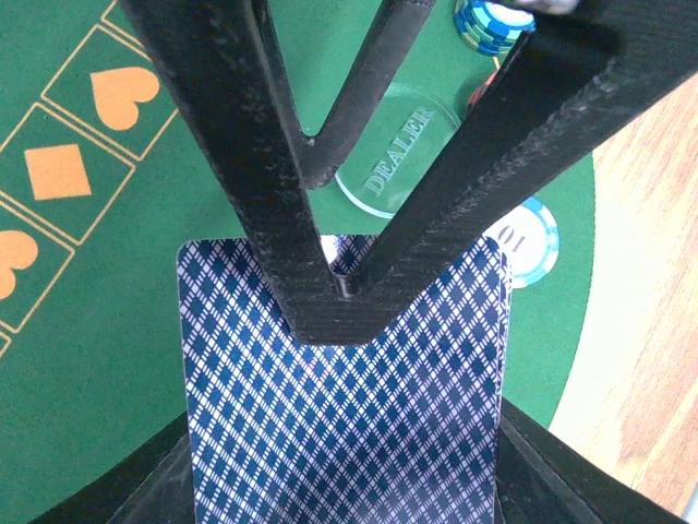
[INFO] depth at the point at (449, 259): 0.065 metres
[INFO] Euclidean the point at (328, 91)–the point at (366, 274): 0.152 metres
[INFO] the point at (366, 274) observed depth: 0.070 metres
[INFO] the point at (328, 91) distance from viewpoint: 0.197 metres
[INFO] camera depth of the point at (404, 465): 0.077 metres
